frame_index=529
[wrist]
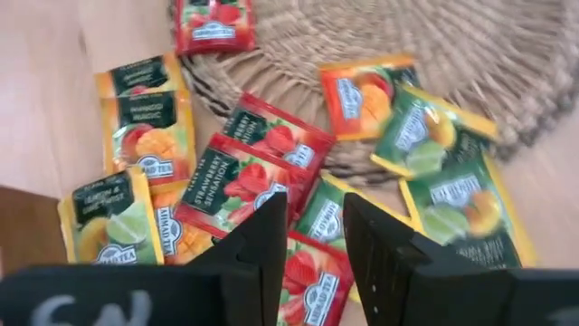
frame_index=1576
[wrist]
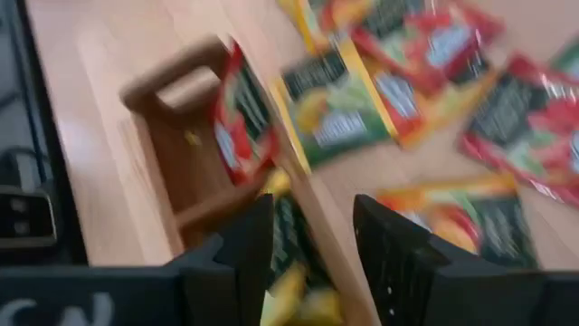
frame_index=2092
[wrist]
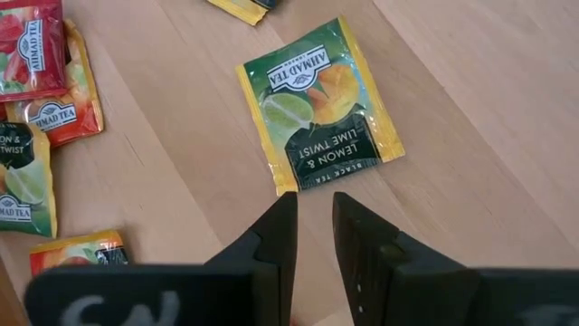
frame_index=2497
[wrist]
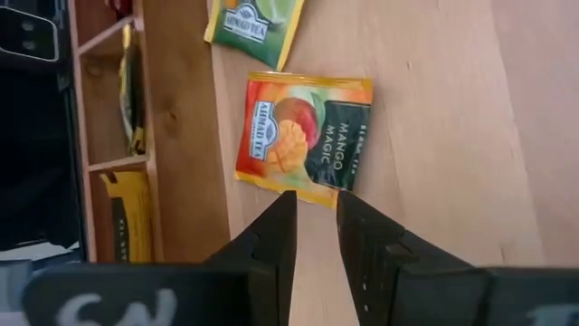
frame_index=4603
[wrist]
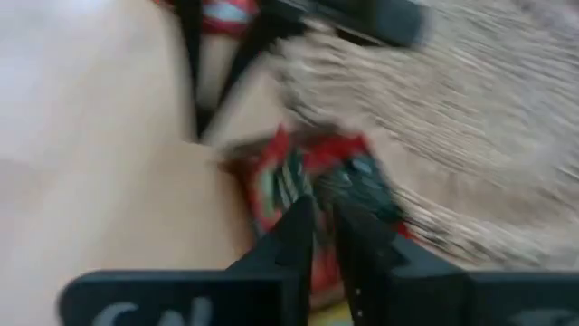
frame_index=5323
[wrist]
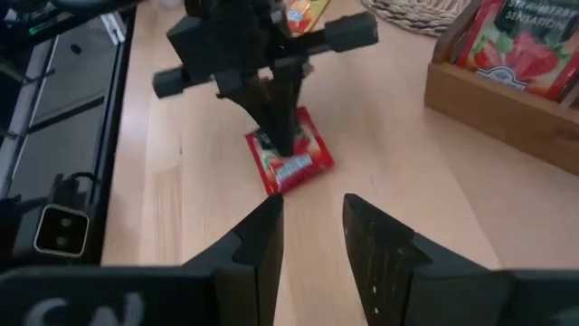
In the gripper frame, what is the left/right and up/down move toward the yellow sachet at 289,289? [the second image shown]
Left 10 mm, then down 49 mm.

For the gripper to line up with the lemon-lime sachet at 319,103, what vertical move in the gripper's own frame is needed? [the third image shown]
Up 31 mm.

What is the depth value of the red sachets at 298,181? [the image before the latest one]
152 mm.

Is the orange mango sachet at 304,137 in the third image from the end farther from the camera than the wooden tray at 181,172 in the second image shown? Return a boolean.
False

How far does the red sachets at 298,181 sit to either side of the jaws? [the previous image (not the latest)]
Left 5 mm.

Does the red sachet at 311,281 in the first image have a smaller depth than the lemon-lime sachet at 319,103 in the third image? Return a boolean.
False

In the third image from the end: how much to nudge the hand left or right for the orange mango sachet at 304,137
Left 2 mm.

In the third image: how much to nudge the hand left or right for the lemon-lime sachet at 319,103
Right 5 mm.

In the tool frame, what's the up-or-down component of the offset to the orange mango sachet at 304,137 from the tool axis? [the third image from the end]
Up 14 mm.

